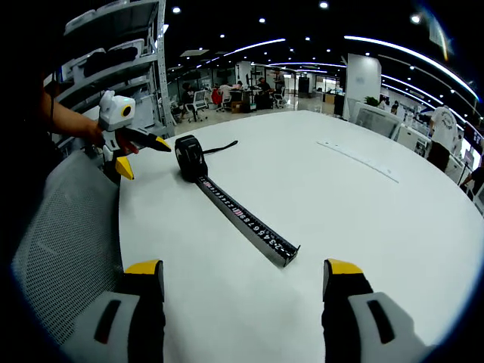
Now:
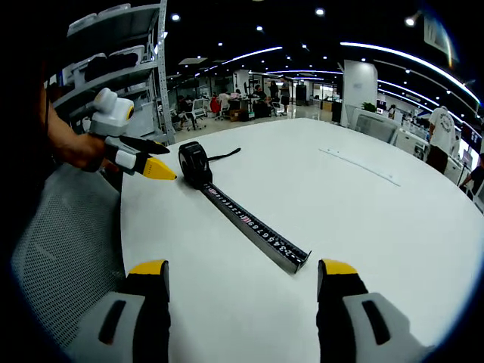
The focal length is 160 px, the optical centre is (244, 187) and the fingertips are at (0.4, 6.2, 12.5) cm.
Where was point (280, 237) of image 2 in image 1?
[270, 230]
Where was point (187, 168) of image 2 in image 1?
[182, 161]
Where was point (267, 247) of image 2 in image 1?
[258, 241]
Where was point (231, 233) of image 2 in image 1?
[224, 226]
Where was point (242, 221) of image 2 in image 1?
[234, 215]
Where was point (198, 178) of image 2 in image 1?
[193, 171]
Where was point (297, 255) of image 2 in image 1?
[286, 249]
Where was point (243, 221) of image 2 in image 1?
[235, 214]
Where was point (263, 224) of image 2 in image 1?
[254, 218]
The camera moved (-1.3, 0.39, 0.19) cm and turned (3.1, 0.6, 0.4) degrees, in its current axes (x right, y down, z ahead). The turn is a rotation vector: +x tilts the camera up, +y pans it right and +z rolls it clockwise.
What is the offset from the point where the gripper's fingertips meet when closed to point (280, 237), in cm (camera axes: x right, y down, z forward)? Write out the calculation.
Match in image 1: (270, 230)
Lens distortion: small
Without the rotation = (270, 230) rotated by (-3.1, -0.6, -0.4) degrees = (269, 239)
Disparity in x = 269 - 280 = -11 px
Pixels from centre = 269 - 244 = 25 px
Depth = (focal length * move right - pixels from centre * move ahead) / disparity = (160 * (-1.3) - 25 * 0.19) / (-11) = (-208 - 4.75) / (-11) = -212.75 / (-11) = 19.3 cm
Right of the camera ~ 4.5 cm
Down from the camera ~ 6.4 cm
From the fingertips = (right, down, depth) - fingertips = (4.5, 6.4, 19.3) - (0.4, 6.2, 12.5) = (4.1, 0.2, 6.8) cm
Between the fingers? no
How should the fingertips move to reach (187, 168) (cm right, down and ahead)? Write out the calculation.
Match in image 1: (182, 161)
Lens distortion: small
Without the rotation = (182, 161) rotated by (-3.1, -0.6, -0.4) degrees = (180, 170)
Disparity in x = 180 - 187 = -7 px, too small to triangulate
Depth ~ 31.4 cm
Right of the camera ~ -11.9 cm
Down from the camera ~ -3.9 cm
From the fingertips = (right, down, depth) - fingertips = (-11.9, -3.9, 31.4) - (0.4, 6.2, 12.5) = (-12.3, -10.1, 18.9) cm
Between the fingers? no
